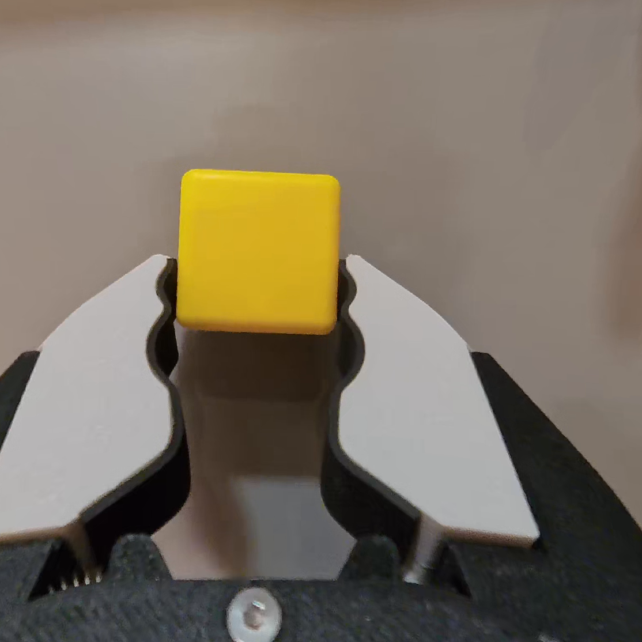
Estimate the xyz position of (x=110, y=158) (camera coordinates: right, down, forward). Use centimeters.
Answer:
(-7.3, -5.6, 14.9)

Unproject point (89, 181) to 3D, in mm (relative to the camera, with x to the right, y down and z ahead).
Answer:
(-80, -48, 148)

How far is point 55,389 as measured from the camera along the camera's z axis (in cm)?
7.9

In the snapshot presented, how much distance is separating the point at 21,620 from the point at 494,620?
0.166ft

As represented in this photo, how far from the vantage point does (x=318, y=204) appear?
0.119 m

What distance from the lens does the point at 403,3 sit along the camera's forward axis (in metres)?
0.164

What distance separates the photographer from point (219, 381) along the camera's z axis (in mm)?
157

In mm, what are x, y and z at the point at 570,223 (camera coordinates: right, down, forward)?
(87, -36, 176)

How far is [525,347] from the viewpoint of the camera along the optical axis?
175 millimetres

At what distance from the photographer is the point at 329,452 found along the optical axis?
0.077 m

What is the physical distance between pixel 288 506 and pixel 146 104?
14.7 cm

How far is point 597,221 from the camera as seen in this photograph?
0.178 m

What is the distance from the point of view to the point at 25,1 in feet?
0.467

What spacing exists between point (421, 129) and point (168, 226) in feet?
0.312

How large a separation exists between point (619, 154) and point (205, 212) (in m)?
0.153

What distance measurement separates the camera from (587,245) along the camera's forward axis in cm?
17.8
